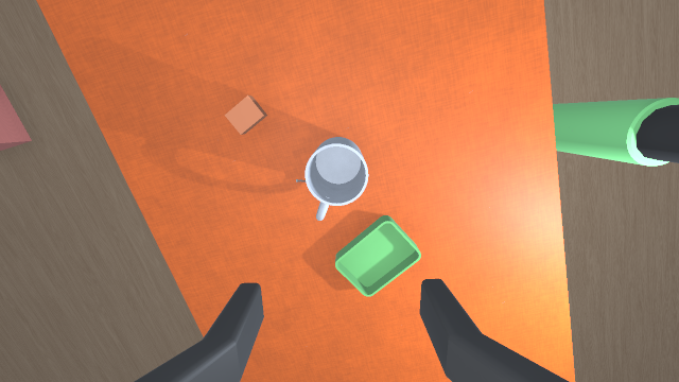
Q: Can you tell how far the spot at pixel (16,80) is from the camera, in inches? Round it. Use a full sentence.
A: The z-distance from the camera to the spot at pixel (16,80) is 43 in.
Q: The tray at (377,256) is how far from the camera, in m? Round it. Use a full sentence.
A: In this image, the depth of the tray at (377,256) is roughly 0.44 m.
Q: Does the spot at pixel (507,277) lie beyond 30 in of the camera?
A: No
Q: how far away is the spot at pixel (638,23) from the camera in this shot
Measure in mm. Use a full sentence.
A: Measured from the camera, the spot at pixel (638,23) is 1013 mm away.
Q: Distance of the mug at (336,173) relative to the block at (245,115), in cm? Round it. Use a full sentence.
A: The actual distance between the block at (245,115) and the mug at (336,173) is close to 15 cm.
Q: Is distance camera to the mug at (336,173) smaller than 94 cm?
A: Yes
